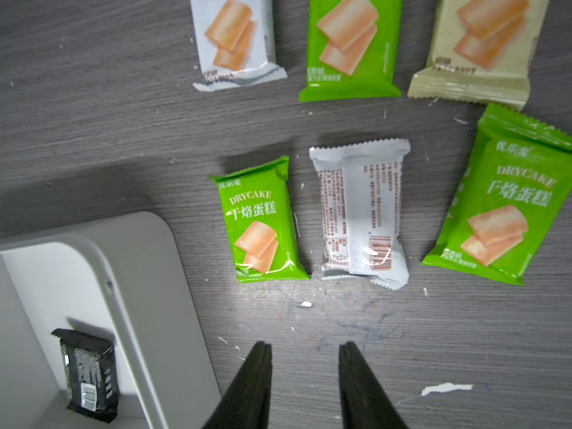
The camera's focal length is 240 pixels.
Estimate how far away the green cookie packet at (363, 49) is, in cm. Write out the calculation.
True size ≈ 4.4 cm
Opposite edges: (307, 49), (396, 49)
Size in pixels = 396 - 307 = 89 px
Depth = focal length × true size / size in pixels = 240 × 4.4 / 89 = 11.9 cm
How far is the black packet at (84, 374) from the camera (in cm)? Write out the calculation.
True size ≈ 4.4 cm
Opposite edges: (66, 379), (115, 368)
Size in pixels = √((115 - 66)² + (379 - 368)²) = 50 px
Depth = focal length × true size / size in pixels = 240 × 4.4 / 50 = 21.1 cm
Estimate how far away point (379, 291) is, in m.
0.164
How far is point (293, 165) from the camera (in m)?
0.156
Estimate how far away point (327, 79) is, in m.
0.126
